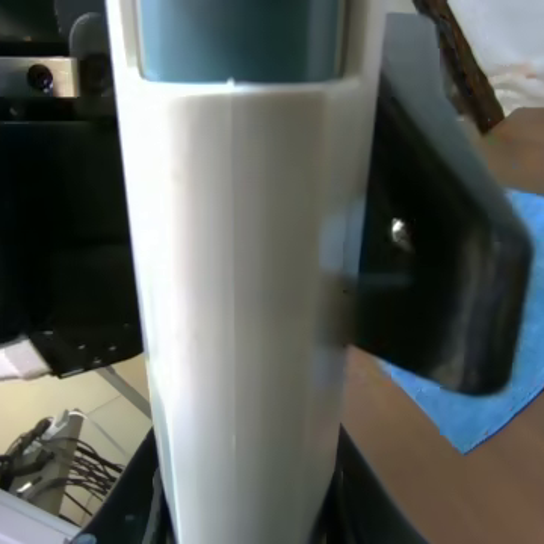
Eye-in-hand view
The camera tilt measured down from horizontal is 22 deg.
